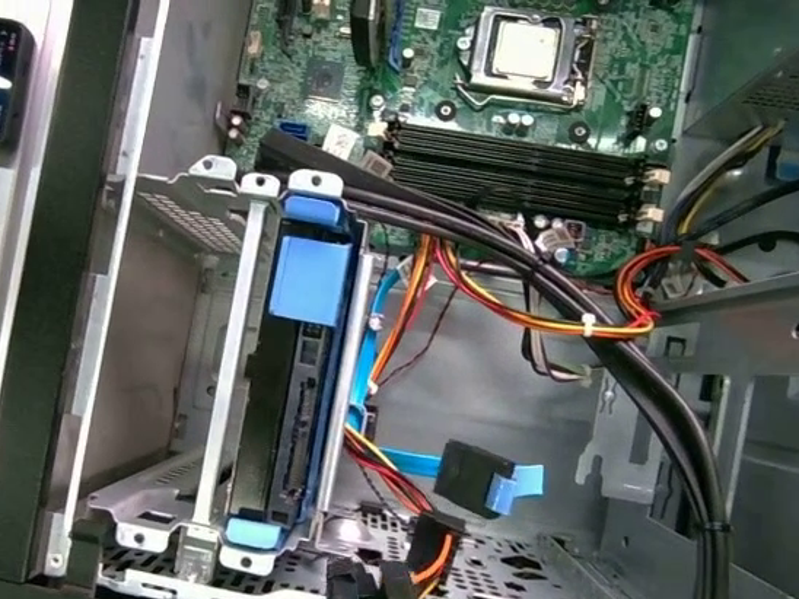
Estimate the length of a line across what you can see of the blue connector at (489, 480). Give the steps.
Actual span ≈ 1.5 cm
Opposite edges: (479, 515), (497, 455)
Span in pixels = sqrt((497 - 479)^2 + (515 - 455)^2) = 63 px
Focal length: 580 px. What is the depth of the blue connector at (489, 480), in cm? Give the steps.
Distance = focal length * actual span / span in pixels = 580 * 1.5 / 63 = 13.8 cm
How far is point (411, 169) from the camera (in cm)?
32.0
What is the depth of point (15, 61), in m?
0.347
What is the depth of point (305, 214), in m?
0.182
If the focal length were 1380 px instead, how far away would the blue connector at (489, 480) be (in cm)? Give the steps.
Distance = focal length * actual span / span in pixels = 1380 * 1.5 / 63 = 32.9 cm
